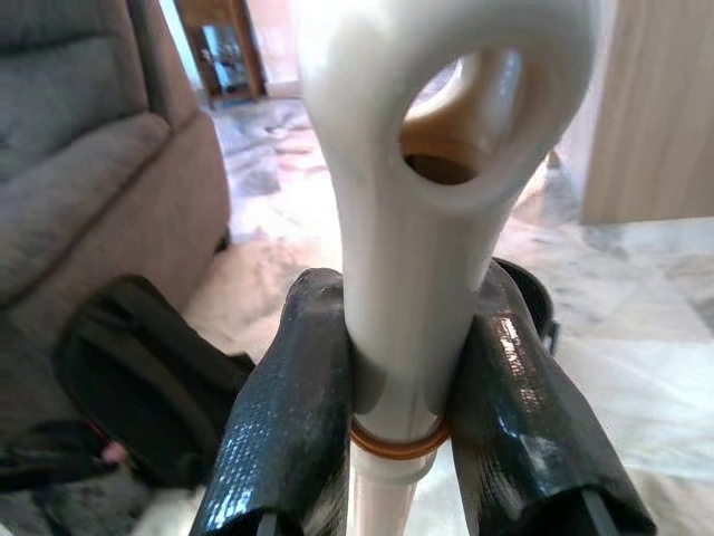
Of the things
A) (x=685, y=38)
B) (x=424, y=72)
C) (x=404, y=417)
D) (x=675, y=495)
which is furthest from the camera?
(x=685, y=38)

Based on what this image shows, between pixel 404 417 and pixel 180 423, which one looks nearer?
pixel 404 417

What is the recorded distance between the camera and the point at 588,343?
1032 millimetres

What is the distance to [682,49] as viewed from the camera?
3.375 ft

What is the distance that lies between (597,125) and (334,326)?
1.347 meters

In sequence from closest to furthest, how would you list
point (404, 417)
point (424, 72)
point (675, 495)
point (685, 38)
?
1. point (424, 72)
2. point (404, 417)
3. point (675, 495)
4. point (685, 38)

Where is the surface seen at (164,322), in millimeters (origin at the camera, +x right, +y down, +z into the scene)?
(-394, 112, 911)

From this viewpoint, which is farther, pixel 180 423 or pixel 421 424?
pixel 180 423

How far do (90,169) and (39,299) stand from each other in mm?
277

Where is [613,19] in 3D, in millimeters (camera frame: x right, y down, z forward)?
(578, -566, 1044)

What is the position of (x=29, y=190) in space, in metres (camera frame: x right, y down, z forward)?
(-0.624, -0.142, 0.852)

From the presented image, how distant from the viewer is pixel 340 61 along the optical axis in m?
0.060

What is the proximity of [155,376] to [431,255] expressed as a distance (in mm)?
914

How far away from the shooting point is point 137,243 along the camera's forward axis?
3.218 ft

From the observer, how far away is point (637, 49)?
103.9 cm

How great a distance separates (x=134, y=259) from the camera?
3.168ft

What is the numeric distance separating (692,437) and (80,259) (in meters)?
1.185

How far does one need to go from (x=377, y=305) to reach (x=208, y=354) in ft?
3.233

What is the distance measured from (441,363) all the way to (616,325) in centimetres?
115.0

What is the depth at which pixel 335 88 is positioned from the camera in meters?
0.063

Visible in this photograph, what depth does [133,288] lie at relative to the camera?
0.903 meters

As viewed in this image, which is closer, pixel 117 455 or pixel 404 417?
pixel 404 417

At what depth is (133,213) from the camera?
0.971 m
